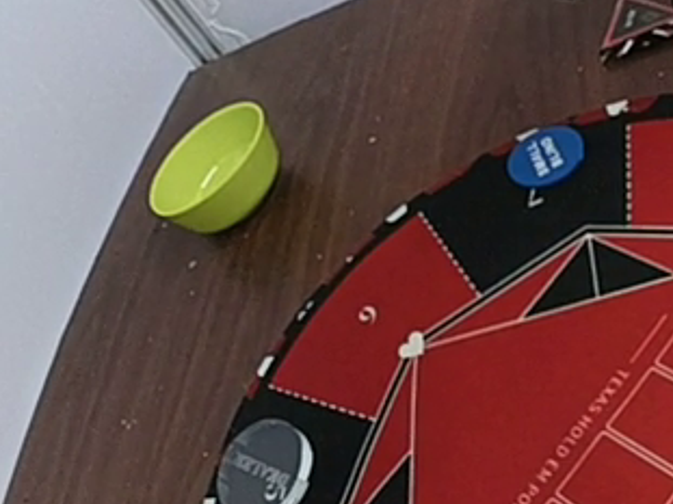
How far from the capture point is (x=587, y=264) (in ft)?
1.169

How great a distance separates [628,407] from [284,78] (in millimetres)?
493

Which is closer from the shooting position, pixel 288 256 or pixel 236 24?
pixel 288 256

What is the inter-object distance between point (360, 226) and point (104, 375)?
243 millimetres

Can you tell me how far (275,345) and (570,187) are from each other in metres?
0.205

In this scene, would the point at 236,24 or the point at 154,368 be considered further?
the point at 236,24

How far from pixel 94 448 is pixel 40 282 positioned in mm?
199

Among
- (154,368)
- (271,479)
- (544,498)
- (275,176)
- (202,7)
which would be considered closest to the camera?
(544,498)

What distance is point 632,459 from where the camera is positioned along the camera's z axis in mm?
280

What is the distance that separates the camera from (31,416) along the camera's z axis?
59.8 centimetres

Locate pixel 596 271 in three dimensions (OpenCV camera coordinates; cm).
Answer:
(13.0, 0.9, 35.0)

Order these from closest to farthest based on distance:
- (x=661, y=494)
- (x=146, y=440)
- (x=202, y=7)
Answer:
(x=661, y=494) < (x=146, y=440) < (x=202, y=7)

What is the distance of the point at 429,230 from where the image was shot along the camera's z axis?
0.439 metres

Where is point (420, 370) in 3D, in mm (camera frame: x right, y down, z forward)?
(44, 62, 377)

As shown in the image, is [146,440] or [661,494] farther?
[146,440]

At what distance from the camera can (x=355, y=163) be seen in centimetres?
53.3

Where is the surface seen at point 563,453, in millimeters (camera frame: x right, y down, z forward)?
(99, 89, 302)

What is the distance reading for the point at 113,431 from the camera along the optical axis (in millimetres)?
510

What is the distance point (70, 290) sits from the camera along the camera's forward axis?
26.29 inches

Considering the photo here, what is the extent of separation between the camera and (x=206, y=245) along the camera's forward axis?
1.907ft

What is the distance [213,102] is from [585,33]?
0.409 m

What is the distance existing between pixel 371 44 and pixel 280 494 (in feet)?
1.357

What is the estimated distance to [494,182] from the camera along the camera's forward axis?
432 mm
